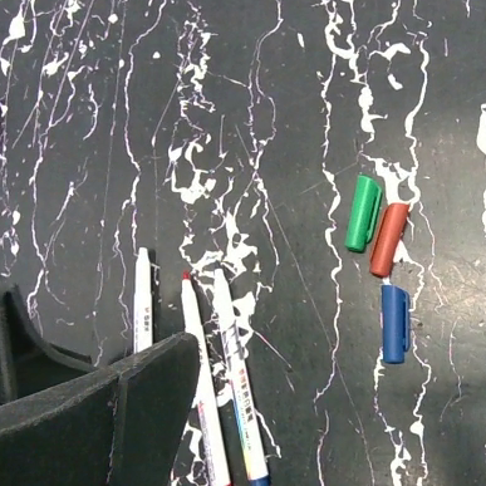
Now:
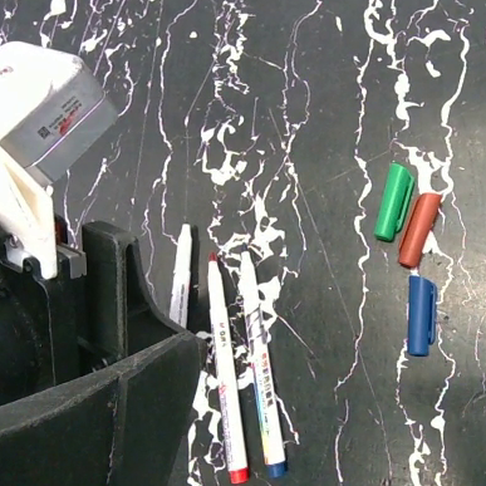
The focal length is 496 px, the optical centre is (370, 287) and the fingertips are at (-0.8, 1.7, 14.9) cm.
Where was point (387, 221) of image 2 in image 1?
[357, 232]
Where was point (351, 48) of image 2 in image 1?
[313, 63]
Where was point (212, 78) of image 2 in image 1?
[178, 97]
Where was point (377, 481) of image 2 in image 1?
out of view
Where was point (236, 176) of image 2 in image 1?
[206, 194]
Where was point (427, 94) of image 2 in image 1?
[390, 106]
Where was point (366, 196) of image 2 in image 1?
[335, 209]
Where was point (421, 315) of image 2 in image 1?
[395, 323]
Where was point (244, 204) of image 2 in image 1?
[215, 221]
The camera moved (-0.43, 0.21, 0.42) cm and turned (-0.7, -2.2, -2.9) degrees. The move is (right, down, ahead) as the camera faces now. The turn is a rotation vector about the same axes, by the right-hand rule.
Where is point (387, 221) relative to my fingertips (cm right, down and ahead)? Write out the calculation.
In image 1: (357, 232)
Lens distortion: small
Without the rotation = (357, 232) rotated by (0.7, 2.2, 2.9) degrees = (379, 226)
Parallax in x = 379 - 387 = -8 px, too small to triangulate
Depth by eye ~ 27.1 cm
Right of the camera = (x - centre x) * depth / focal length = (387 - 370) * 27.1 / 496 = 0.9 cm
Down from the camera = (y - centre y) * depth / focal length = (221 - 287) * 27.1 / 496 = -3.6 cm
From the fingertips = (right, down, depth) - fingertips = (0.9, -3.6, 27.1) - (-0.8, 1.7, 14.9) = (1.7, -5.3, 12.2) cm
Between the fingers? no
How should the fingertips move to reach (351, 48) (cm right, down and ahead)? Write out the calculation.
In image 1: (313, 63)
Lens distortion: small
Without the rotation = (313, 63) rotated by (0.7, 2.2, 2.9) degrees = (344, 54)
Parallax in x = 344 - 351 = -7 px, too small to triangulate
Depth by eye ~ 30.0 cm
Right of the camera ~ -1.2 cm
Down from the camera ~ -14.6 cm
From the fingertips = (right, down, depth) - fingertips = (-1.2, -14.6, 30.0) - (-0.8, 1.7, 14.9) = (-0.4, -16.3, 15.1) cm
Between the fingers? no
